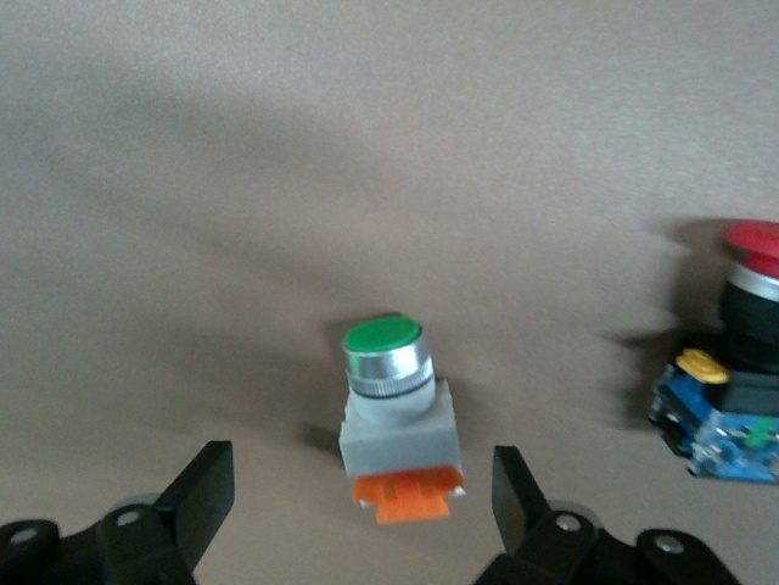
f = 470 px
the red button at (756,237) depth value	13.7 centimetres
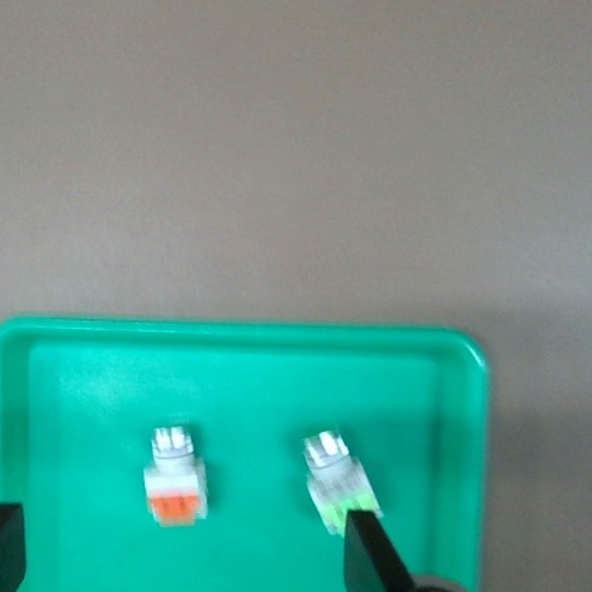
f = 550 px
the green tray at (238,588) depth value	39.0 centimetres
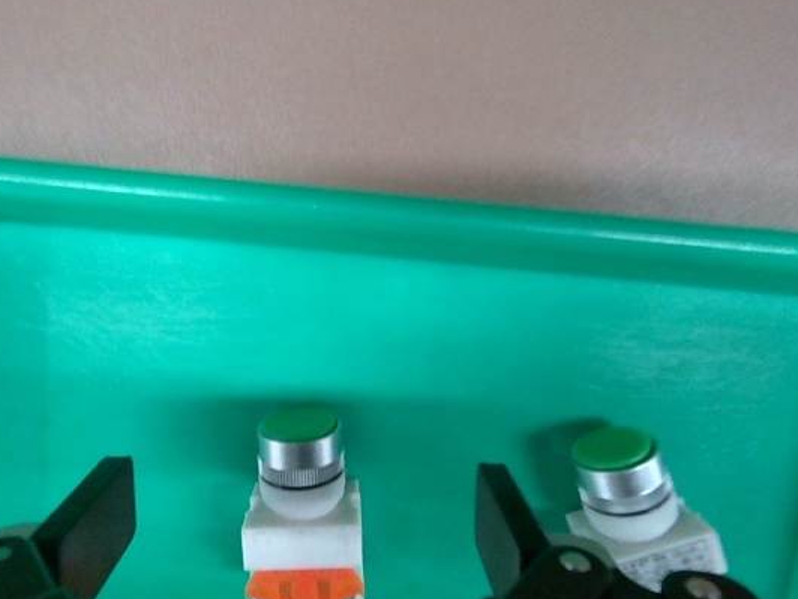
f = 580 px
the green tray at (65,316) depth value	19.6 centimetres
